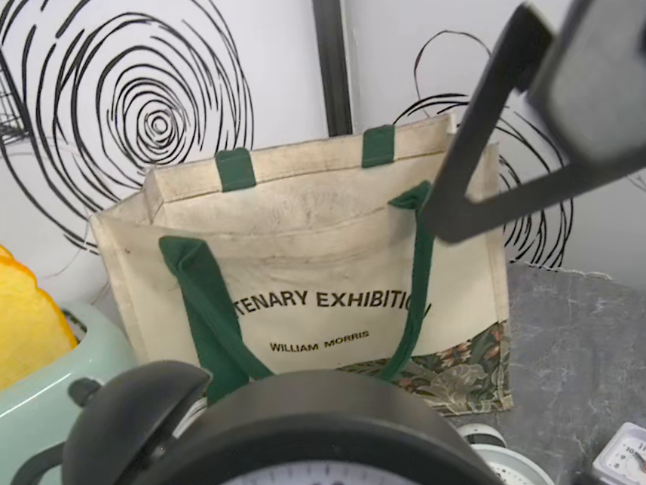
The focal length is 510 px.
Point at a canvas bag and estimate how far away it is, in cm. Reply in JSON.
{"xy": [274, 259], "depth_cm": 34.8}
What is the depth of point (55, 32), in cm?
49.6
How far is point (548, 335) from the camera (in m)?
0.56
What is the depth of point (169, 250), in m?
0.35
